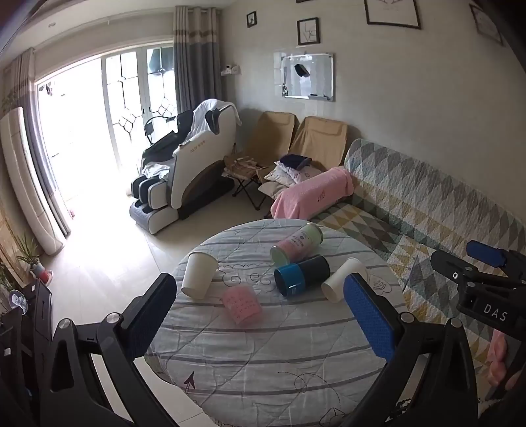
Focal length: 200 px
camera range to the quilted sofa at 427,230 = 92.7 centimeters
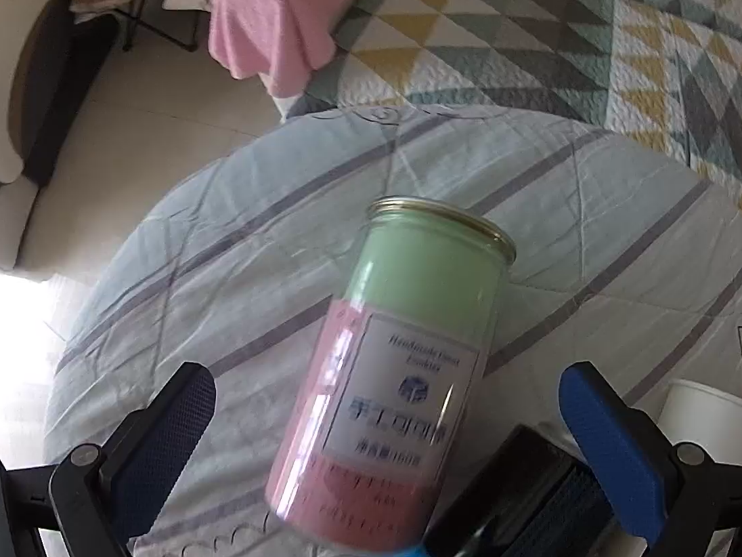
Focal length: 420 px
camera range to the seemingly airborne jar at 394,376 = 13.1 centimeters
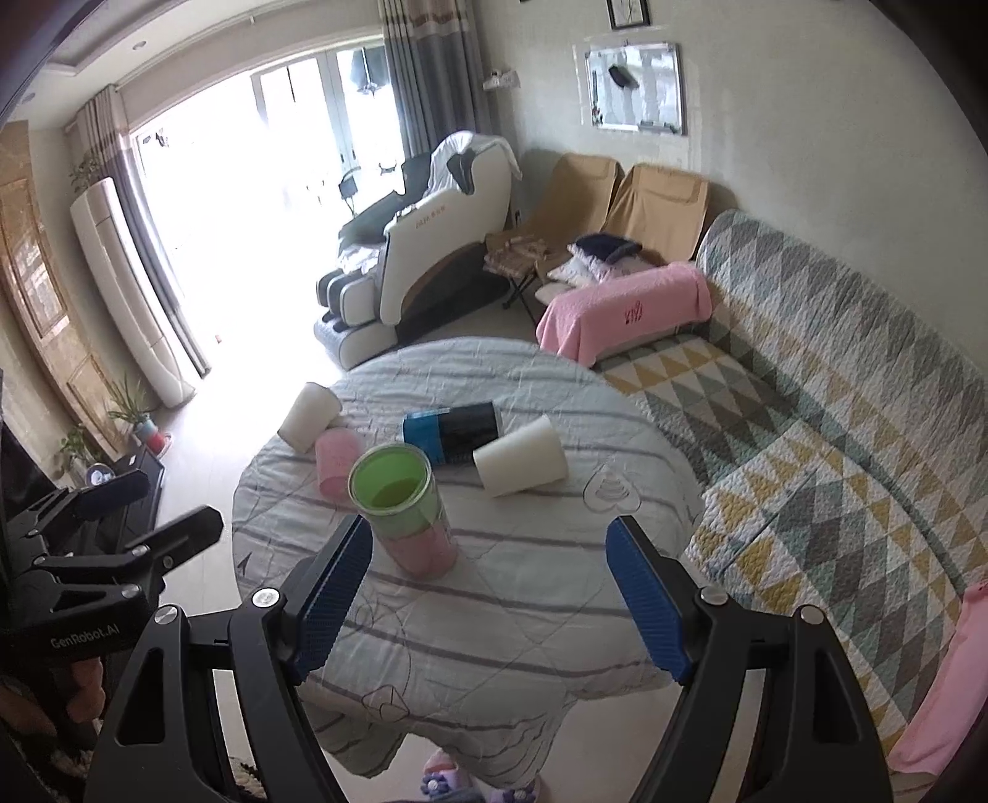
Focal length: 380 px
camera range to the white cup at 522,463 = 37.9 centimeters
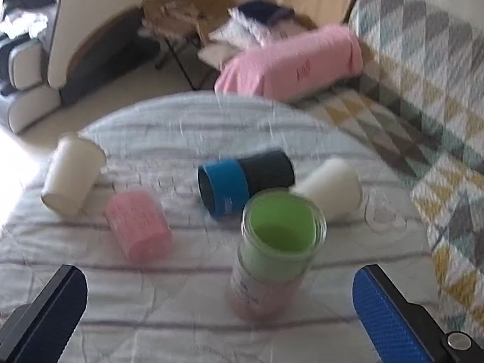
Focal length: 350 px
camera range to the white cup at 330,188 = 39.1 centimeters
